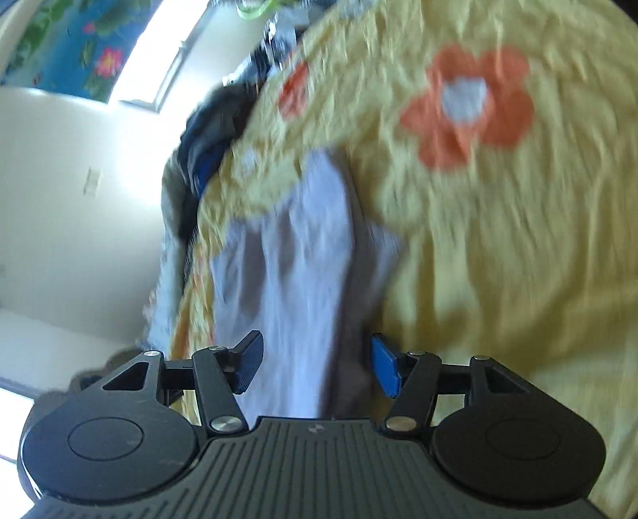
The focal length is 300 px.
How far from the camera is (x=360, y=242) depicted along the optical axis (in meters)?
0.175

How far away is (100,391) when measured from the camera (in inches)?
2.25

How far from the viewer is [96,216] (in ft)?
5.332

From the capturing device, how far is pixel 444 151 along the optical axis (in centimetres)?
13.9

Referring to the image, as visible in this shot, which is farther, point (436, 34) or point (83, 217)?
point (83, 217)

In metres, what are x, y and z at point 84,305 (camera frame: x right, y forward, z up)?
(-1.777, 1.755, -0.285)

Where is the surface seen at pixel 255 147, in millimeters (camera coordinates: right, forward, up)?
(-98, 443, 194)

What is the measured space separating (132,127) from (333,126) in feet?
6.478

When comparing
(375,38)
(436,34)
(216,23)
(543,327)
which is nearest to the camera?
(543,327)

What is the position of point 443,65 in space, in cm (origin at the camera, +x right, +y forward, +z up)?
(8.0, 14.5, 12.9)

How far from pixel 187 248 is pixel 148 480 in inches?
40.53

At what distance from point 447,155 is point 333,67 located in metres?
0.226

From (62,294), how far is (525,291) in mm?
2537

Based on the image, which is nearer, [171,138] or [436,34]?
[436,34]

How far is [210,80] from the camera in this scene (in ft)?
5.401

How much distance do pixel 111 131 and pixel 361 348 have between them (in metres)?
2.149

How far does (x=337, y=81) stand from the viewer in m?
0.262

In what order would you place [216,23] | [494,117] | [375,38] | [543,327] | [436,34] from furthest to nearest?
[216,23] > [375,38] > [436,34] > [494,117] > [543,327]

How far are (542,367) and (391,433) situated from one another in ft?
0.232

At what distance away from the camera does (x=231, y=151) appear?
1.892ft

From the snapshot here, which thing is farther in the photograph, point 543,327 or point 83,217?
point 83,217

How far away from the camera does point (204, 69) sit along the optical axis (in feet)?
5.246

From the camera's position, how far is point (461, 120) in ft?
0.429
